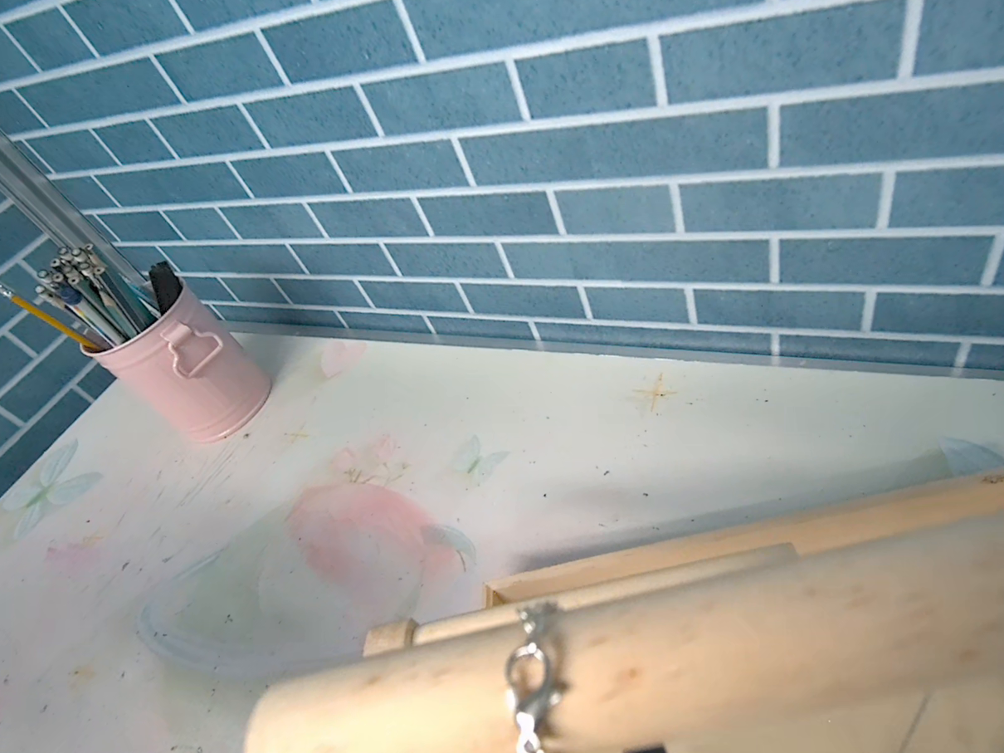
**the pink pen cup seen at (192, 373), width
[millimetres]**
113 millimetres.

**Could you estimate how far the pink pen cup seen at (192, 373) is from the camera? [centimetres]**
49.0 centimetres.

